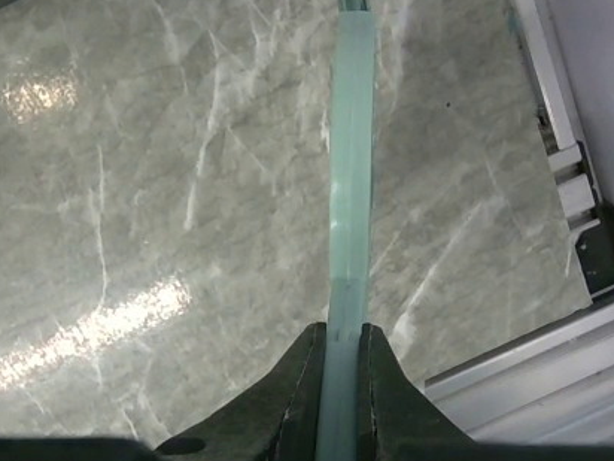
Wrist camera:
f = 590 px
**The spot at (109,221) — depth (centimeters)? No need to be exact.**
about 31 cm

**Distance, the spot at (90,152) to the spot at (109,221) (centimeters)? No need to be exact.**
about 3 cm

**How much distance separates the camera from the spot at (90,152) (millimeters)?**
about 299 mm

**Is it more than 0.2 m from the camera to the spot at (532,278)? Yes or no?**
yes

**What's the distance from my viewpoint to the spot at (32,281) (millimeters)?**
about 313 mm

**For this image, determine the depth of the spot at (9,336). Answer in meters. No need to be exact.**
about 0.32 m

